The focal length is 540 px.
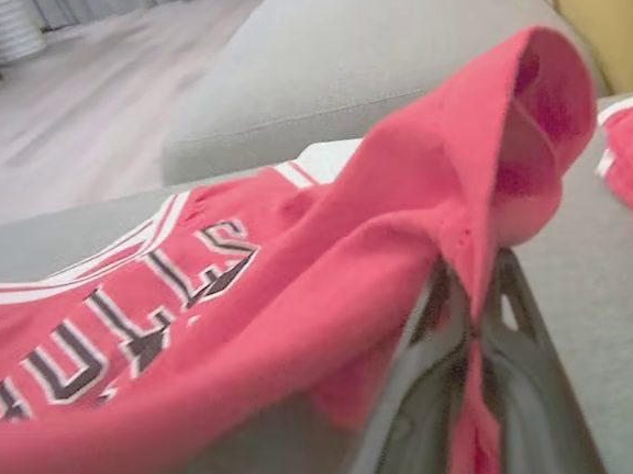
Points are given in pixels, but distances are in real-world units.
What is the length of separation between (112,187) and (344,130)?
1.023 m

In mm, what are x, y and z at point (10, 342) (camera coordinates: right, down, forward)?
(-146, 52, 314)

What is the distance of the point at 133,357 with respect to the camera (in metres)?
0.266

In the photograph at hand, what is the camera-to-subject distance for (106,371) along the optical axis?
266mm

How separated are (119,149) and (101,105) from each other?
0.522 m

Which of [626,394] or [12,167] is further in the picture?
[12,167]

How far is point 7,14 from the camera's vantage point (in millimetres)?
3234

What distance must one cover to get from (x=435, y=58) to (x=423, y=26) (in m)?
0.103

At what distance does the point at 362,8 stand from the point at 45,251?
591 millimetres

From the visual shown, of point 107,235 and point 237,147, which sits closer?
point 107,235

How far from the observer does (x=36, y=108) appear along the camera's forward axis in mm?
2403

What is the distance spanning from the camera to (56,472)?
0.718 feet

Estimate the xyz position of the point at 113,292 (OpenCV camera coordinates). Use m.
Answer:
(-0.095, 0.027, 0.301)

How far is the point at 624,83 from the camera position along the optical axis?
57.1 cm

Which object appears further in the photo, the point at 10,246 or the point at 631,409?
the point at 10,246

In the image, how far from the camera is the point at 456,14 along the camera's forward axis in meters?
0.725

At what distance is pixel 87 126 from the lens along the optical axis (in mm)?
2031
